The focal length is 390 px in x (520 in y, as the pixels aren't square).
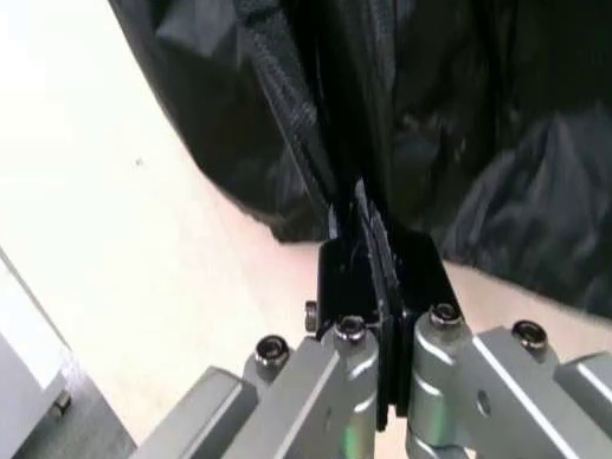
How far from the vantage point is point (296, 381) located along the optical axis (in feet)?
0.243

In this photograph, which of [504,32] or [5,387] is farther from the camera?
[5,387]

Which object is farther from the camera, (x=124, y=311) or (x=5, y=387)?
(x=5, y=387)

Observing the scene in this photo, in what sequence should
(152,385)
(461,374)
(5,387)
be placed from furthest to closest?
(5,387)
(152,385)
(461,374)

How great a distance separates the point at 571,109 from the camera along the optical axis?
0.562ft

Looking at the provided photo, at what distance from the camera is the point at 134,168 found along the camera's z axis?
1.166 ft

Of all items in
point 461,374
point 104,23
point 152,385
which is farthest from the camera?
point 152,385

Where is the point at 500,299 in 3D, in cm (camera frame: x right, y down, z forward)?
(14.4, 3.9, 27.9)

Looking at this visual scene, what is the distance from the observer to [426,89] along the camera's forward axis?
7.42 inches

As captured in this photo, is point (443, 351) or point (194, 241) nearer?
point (443, 351)

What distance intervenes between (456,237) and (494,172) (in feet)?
0.116

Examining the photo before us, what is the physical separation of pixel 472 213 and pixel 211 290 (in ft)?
0.867

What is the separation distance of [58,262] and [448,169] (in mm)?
451

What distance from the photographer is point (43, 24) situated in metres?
0.322

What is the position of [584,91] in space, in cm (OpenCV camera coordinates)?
(12.5, -4.7, 16.6)

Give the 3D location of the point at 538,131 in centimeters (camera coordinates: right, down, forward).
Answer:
(11.4, -3.6, 18.3)

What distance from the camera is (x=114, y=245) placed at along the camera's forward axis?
41.6 cm

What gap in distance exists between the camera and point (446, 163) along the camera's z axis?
206mm

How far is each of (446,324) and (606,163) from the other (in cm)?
13.5

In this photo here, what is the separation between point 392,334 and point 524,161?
0.446ft

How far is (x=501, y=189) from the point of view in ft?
0.654

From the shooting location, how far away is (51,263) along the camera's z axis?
47.1 centimetres

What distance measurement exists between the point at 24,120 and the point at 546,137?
43.8cm
